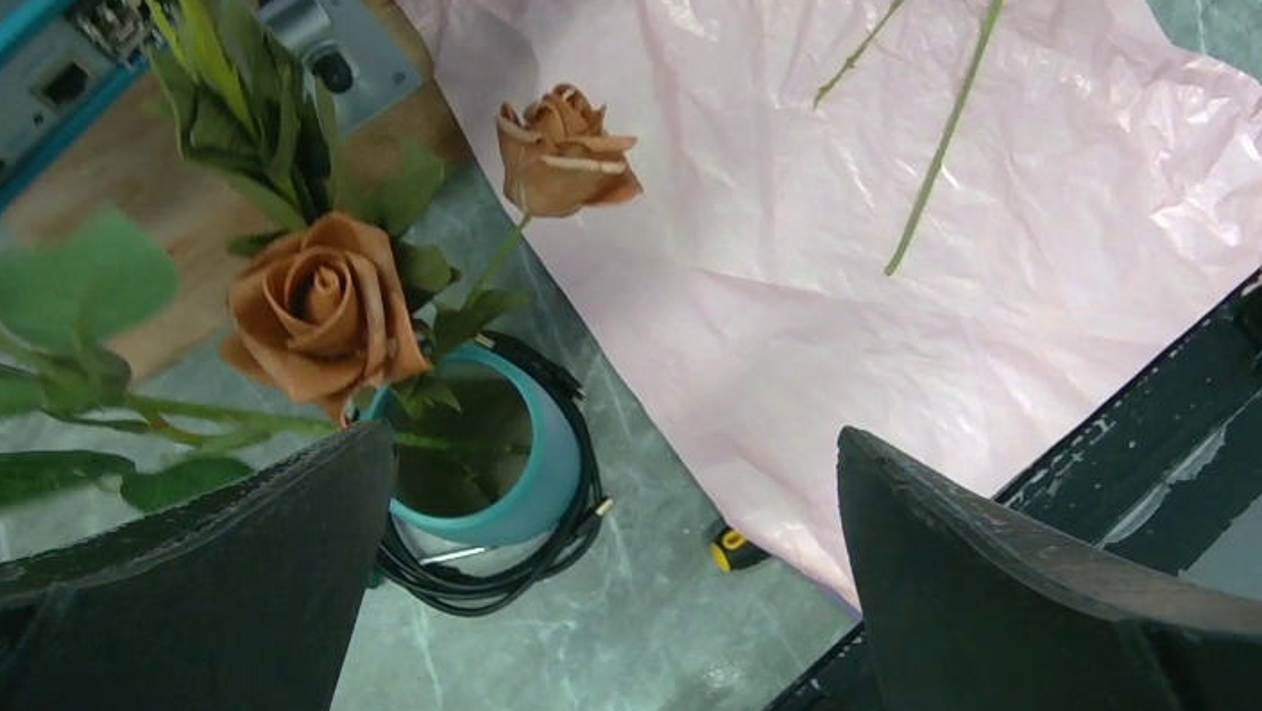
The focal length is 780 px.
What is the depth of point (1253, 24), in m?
0.626
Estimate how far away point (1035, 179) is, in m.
0.578
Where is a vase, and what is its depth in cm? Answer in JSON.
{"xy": [496, 518], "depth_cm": 29.7}
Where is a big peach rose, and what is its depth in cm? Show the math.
Position in the image: (321, 342)
Opposite edges: (271, 243), (361, 388)
Apparent size = √((361 - 271)² + (388 - 243)²) = 171 px
Actual size ≈ 4.0 cm
Distance from the camera = focal length × actual size / apparent size = 780 × 4.0 / 171 = 18.2 cm
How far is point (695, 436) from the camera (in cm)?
48.7
